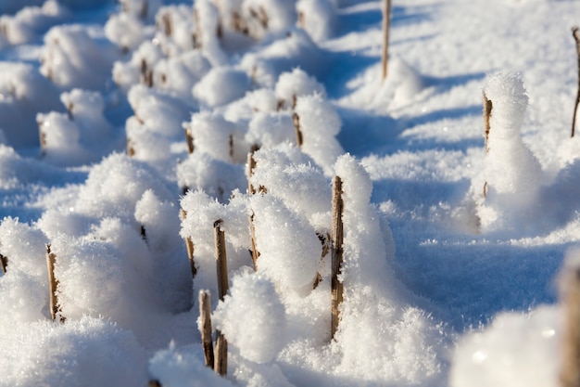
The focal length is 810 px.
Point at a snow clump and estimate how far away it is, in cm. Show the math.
Position in the image: (508, 160)
Opposite edges: (506, 74), (508, 228)
Size in the image = √((508 - 506)² + (228 - 74)²) = 154 px
True size ≈ 13.3 cm
Distance = focal length · true size / size in the image = 810 · 13.3 / 154 = 70.0 cm
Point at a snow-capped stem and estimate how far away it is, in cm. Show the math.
Position in the image: (336, 252)
Opposite edges: (333, 338), (338, 176)
Size in the image = √((338 - 333)² + (338 - 176)²) = 162 px
True size ≈ 11.6 cm
Distance = focal length · true size / size in the image = 810 · 11.6 / 162 = 58.0 cm
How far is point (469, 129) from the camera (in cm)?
90.3
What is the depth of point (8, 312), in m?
0.624
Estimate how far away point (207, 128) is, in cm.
88.7
